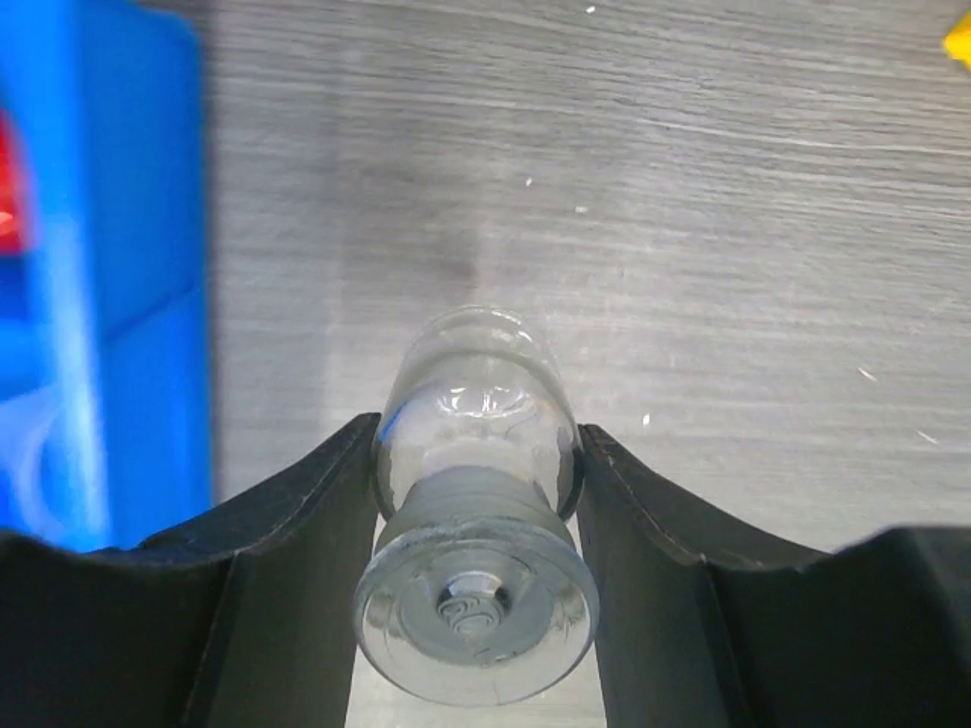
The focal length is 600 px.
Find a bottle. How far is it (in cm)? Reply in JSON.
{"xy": [477, 607], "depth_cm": 8.9}
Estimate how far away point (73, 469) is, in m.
0.141
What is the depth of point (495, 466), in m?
0.109
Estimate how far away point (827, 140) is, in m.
0.214
